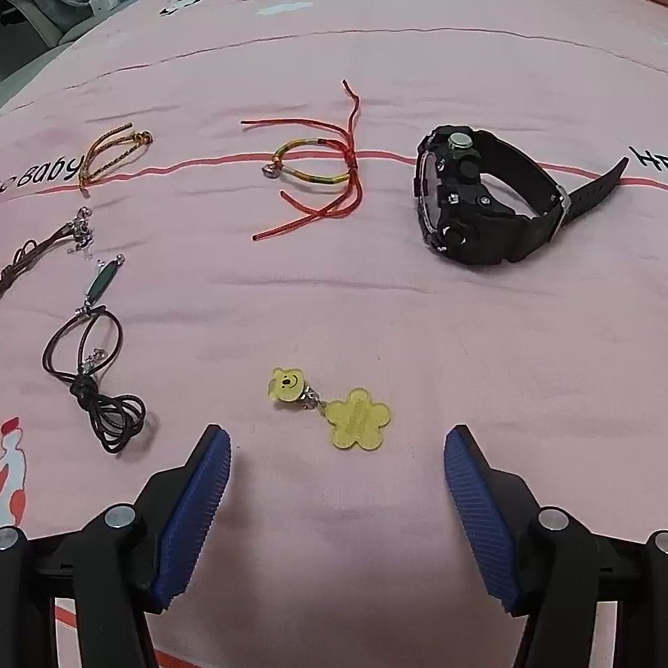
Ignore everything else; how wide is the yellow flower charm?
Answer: Approx. 0.8 inches.
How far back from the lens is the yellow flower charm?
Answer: Approx. 5.5 inches.
